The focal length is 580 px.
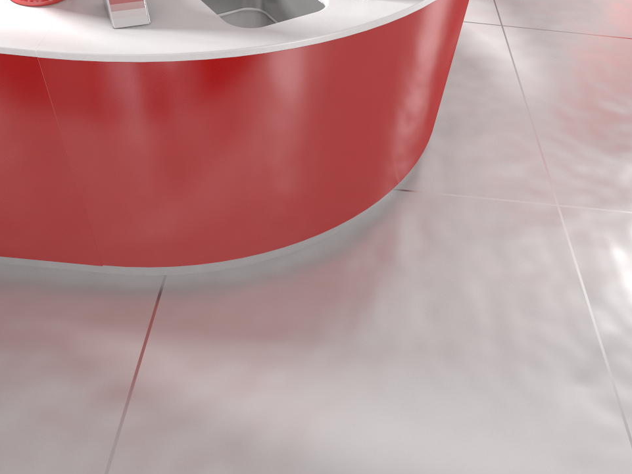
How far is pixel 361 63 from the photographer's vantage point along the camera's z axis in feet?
5.31

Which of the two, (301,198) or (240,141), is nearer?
(240,141)

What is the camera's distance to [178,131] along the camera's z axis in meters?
1.53

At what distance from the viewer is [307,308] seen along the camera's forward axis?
6.49ft

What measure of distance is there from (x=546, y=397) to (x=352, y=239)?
0.85m

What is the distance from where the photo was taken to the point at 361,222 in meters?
2.27

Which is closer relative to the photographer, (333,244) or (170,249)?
(170,249)

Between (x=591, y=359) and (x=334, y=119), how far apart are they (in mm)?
1157

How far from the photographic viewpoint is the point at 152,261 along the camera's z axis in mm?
1905

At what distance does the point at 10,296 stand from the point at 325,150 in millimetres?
1142

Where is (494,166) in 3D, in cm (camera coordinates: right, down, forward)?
(78, -31, 255)

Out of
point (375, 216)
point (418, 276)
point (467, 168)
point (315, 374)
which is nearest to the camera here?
point (315, 374)

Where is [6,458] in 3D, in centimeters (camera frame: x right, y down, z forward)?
(-84, 60, 158)

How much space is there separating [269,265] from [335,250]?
10.0 inches

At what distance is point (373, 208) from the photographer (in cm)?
233

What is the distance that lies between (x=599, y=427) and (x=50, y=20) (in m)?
1.90

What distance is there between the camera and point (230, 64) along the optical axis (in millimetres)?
1423

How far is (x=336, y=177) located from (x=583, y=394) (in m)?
1.04

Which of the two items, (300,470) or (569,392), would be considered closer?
(300,470)

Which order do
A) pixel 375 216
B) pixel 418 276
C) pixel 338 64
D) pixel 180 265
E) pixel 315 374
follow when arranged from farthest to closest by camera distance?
pixel 375 216, pixel 418 276, pixel 180 265, pixel 315 374, pixel 338 64

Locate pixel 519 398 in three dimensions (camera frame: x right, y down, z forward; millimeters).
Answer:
(633, 502, 1814)

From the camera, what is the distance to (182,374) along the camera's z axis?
1781 millimetres

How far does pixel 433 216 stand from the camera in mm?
2319
